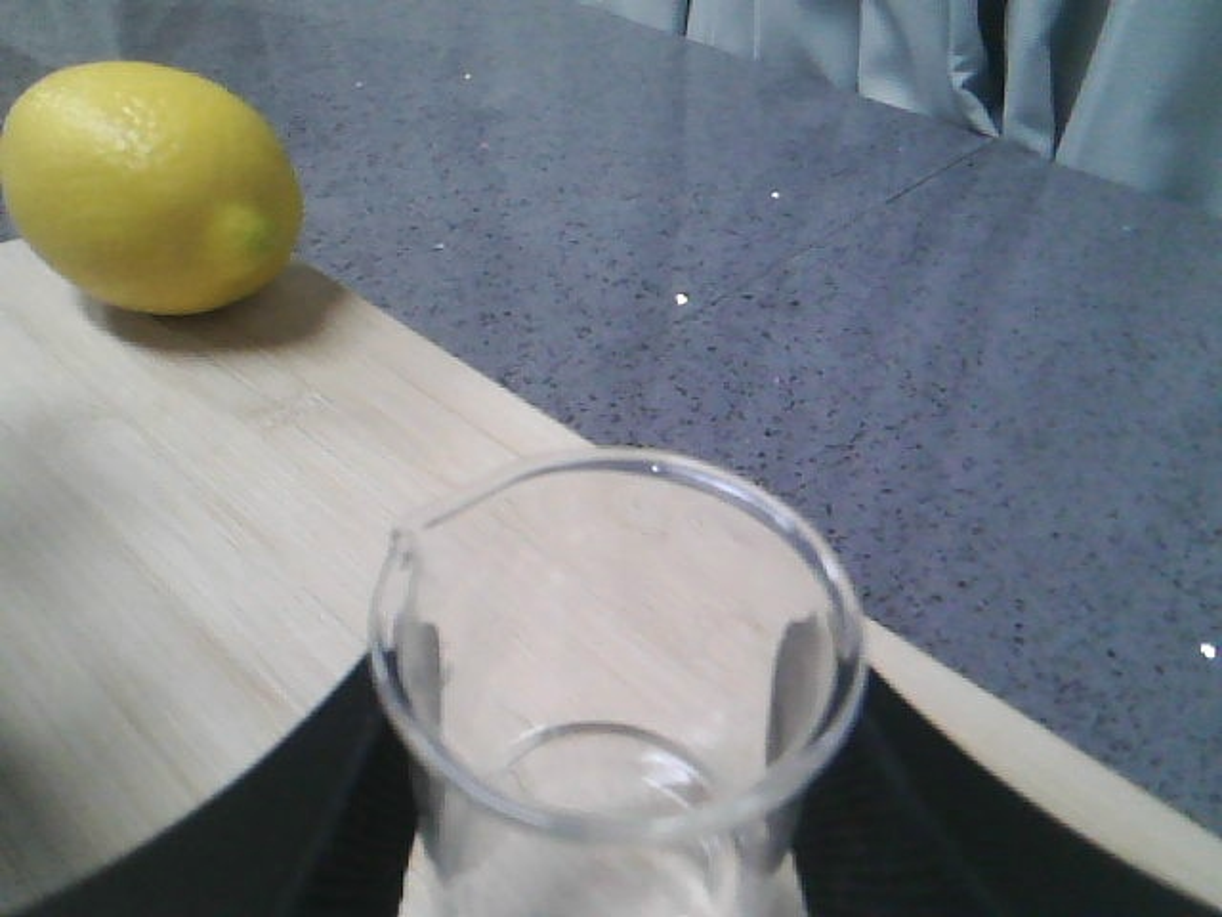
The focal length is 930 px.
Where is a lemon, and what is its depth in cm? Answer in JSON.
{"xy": [149, 186], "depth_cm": 22.5}
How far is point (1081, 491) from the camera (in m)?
0.261
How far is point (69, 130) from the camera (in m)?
0.228
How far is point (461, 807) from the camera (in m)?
0.086
